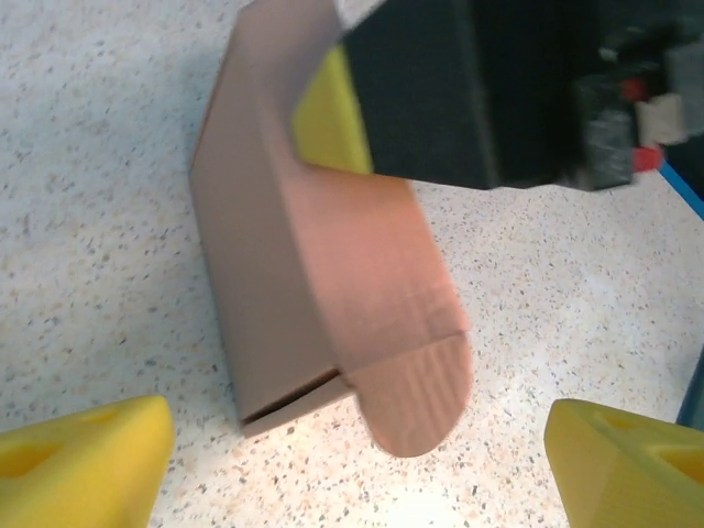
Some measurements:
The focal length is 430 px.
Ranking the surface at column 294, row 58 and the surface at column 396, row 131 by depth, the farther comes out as the surface at column 294, row 58.
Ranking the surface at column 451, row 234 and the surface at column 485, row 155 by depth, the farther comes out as the surface at column 451, row 234.
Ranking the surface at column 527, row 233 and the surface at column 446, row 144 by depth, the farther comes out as the surface at column 527, row 233.
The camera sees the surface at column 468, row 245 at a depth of 12.7 inches.
